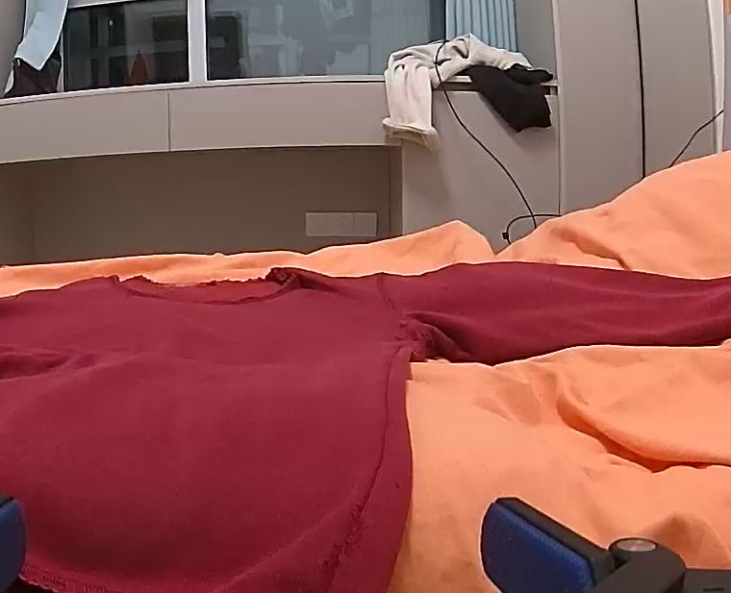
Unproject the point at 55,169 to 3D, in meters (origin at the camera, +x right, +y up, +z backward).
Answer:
(-1.175, 0.501, -2.524)

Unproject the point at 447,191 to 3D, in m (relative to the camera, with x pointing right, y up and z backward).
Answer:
(0.241, 0.302, -2.044)

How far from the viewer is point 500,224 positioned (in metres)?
2.056

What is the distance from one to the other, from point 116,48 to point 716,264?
2.681 m

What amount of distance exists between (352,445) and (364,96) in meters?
1.854

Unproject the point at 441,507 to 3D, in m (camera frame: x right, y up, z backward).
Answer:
(0.029, -0.075, -0.246)

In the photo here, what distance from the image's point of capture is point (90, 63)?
2.684m

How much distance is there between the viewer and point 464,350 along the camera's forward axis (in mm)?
520

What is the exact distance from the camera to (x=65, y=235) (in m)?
2.571

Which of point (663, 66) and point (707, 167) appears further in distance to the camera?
point (663, 66)

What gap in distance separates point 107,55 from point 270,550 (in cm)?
287.9

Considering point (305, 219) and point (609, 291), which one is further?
point (305, 219)

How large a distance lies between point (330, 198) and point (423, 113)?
72.9 centimetres

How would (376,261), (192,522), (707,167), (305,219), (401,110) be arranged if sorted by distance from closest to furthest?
(192,522)
(707,167)
(376,261)
(401,110)
(305,219)

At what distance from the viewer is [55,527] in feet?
0.747

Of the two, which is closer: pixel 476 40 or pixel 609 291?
pixel 609 291

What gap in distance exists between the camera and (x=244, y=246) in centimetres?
261.2

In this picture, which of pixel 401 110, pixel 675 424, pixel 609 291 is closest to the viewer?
pixel 675 424

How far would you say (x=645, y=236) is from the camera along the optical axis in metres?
0.643

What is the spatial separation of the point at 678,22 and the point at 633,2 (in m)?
0.164

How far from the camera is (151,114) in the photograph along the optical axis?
200.6cm

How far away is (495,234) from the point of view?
205.7 cm

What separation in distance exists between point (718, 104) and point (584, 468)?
2.136m
